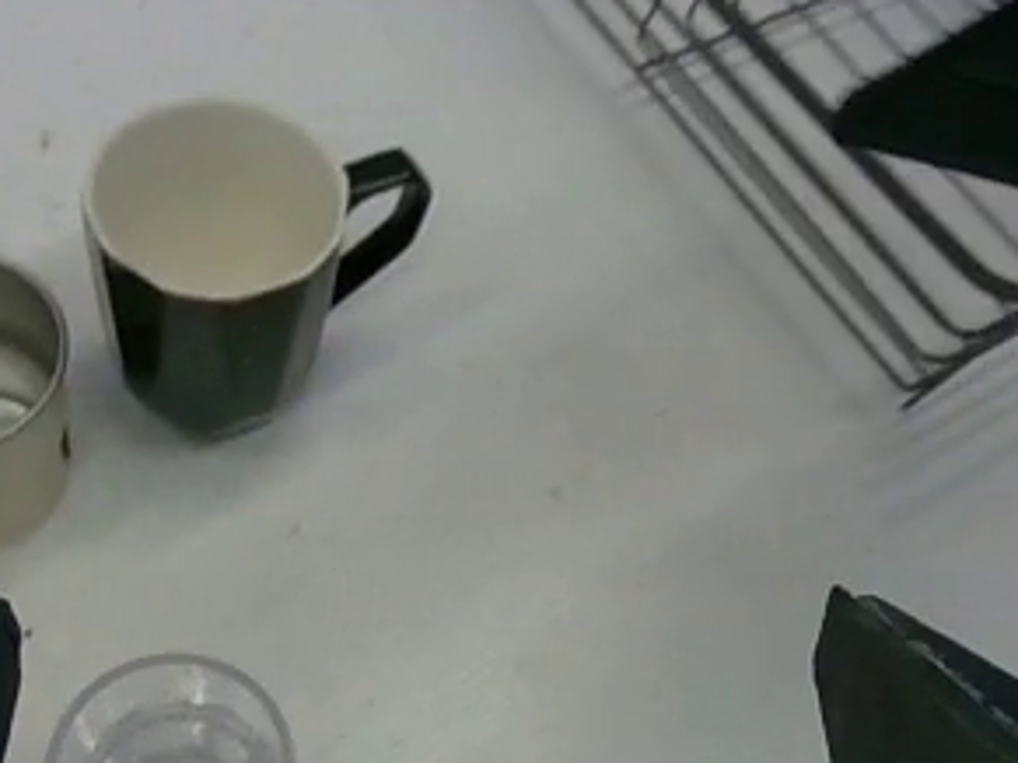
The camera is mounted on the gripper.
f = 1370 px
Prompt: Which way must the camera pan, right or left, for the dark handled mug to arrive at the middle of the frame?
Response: Left.

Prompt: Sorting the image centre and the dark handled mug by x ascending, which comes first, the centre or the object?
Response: The object.

